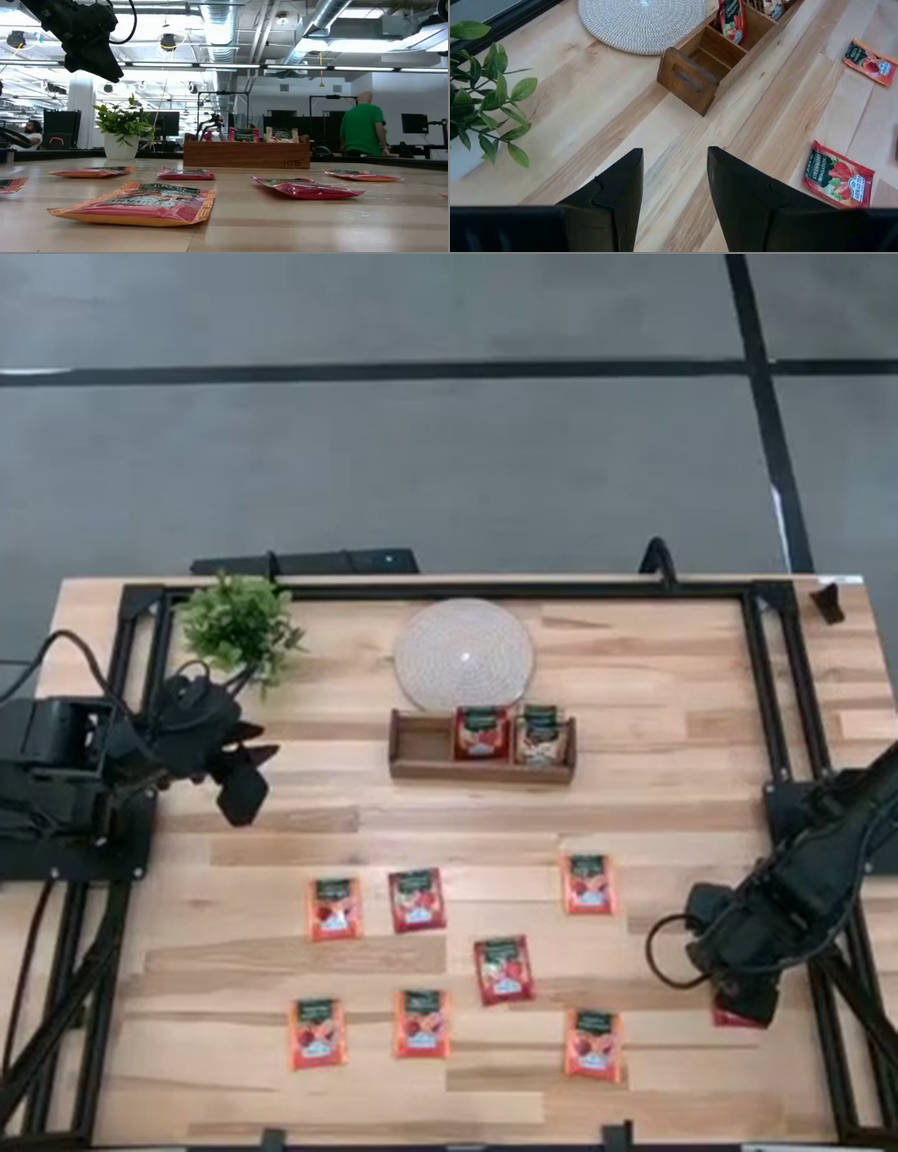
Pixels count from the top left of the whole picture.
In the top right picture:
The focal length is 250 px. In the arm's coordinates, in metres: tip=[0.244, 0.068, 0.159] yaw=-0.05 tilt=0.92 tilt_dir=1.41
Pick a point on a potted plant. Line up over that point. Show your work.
Potted plant: pixel (454, 91)
Where the gripper would land: (641, 222)
Gap right in the image ≈ -0.161 m
Gap up in the image ≈ 0.079 m
Image right, in the arm's axes = (cos(yaw), sin(yaw)) = (cos(-0.05), sin(-0.05)) = (0.999, -0.050)
Image up, in the arm's axes = (-sin(yaw), cos(yaw)) = (0.050, 0.999)
Move = gap right × image right + gap up × image up = -0.161 × (0.999, -0.050) + 0.079 × (0.050, 0.999) = (-0.157, 0.087) m
New position = tip + move = (0.244, 0.068) + (-0.157, 0.087) = (0.087, 0.155) m
Length of the move = √((-0.157)² + 0.087²) = 0.179 m
Lined up before the move (within 0.02 m)? 0.179 ≥ 0.02, so no
